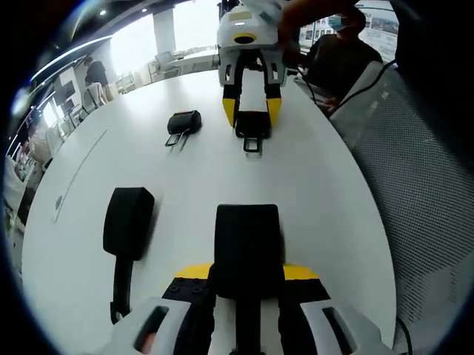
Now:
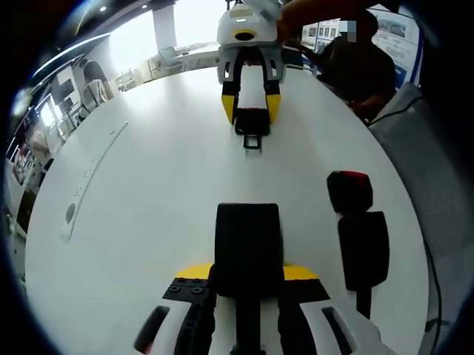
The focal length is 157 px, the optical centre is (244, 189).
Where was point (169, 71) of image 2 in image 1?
[165, 75]
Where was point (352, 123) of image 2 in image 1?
[308, 114]
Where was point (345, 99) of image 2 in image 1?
[327, 98]
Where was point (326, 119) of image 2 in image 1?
hidden
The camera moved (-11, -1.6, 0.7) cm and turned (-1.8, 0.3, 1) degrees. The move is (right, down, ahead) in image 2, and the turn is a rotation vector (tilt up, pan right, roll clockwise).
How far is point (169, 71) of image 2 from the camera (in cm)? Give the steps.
In image 1: (165, 75)
Lens distortion: too large to triangulate
Depth ≈ 154.5 cm
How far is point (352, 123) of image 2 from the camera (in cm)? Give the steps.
In image 1: (308, 114)
Lens distortion: too large to triangulate
Depth ≈ 25.9 cm
